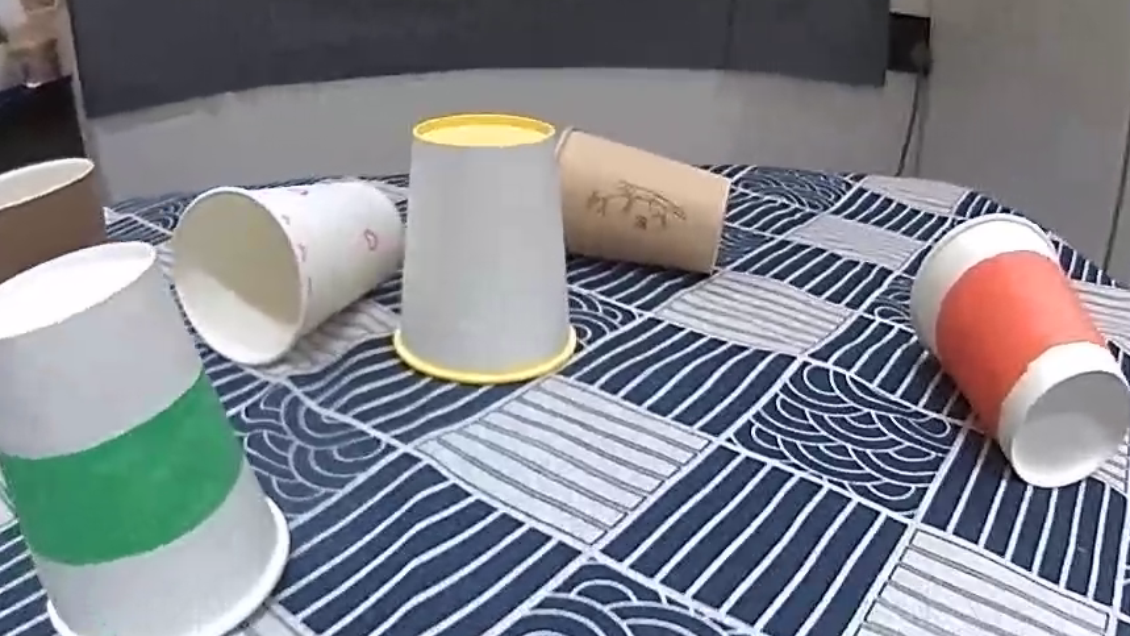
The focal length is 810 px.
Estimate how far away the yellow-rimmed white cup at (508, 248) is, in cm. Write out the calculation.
Actual span: about 6.0 cm
Edge pixels: (407, 248), (565, 248)
Span in pixels = 565 - 407 = 158 px
Distance from the camera = focal length * actual span / span in pixels = 810 * 6.0 / 158 = 30.8 cm
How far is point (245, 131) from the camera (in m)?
1.068
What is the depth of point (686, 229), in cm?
37.1
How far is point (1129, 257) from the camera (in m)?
0.583
